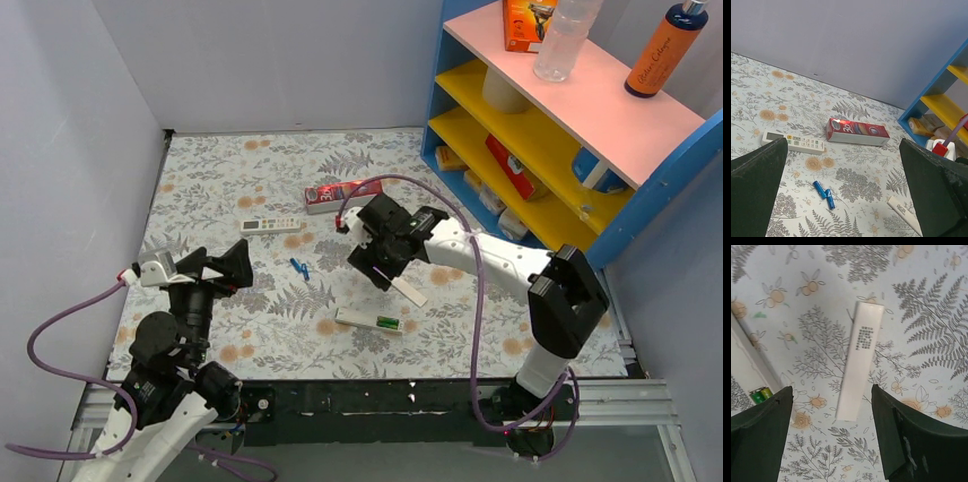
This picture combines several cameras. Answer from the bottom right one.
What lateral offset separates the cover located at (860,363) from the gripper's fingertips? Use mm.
Right 32 mm

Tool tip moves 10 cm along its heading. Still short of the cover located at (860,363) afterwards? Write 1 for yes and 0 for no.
0

